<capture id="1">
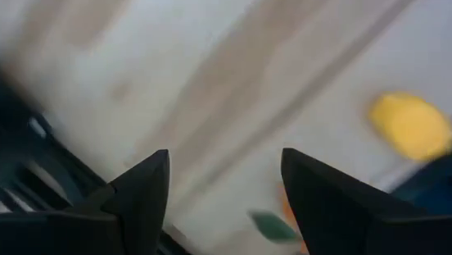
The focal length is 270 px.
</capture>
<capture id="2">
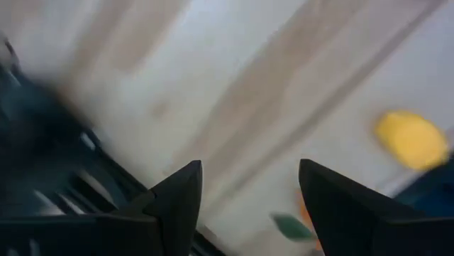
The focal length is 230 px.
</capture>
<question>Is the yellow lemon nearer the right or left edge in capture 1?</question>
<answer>right</answer>
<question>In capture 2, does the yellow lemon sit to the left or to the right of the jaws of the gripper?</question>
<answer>right</answer>
